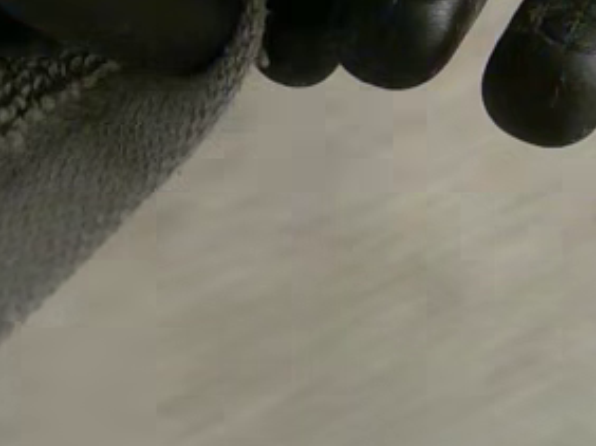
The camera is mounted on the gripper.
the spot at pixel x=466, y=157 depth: 23 inches
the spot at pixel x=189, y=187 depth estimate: 22 inches
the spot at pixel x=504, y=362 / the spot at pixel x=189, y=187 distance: 9 inches
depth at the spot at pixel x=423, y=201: 23 inches
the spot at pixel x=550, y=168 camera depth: 23 inches
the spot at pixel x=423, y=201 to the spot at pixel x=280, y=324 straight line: 5 inches
